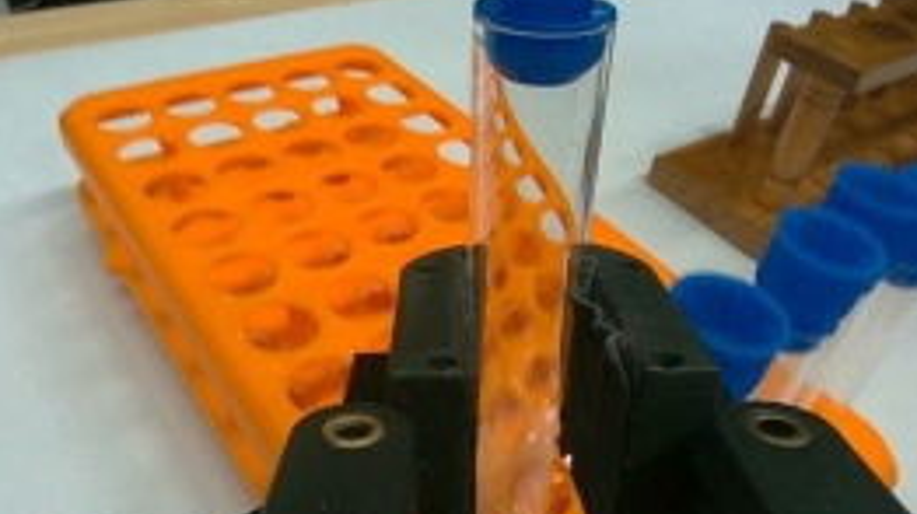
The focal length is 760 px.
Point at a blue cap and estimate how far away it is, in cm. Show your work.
Position in the image: (820, 267)
Endpoints: (774, 239), (848, 307)
Size in the image = sqrt((848 - 774)^2 + (307 - 239)^2) = 100 px
True size: about 1.5 cm
Depth = focal length * true size / size in the image = 760 * 1.5 / 100 = 11.4 cm
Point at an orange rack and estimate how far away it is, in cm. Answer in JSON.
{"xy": [274, 169], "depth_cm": 24.0}
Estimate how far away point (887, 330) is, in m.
0.154
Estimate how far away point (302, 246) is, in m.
0.212
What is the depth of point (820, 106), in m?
0.280
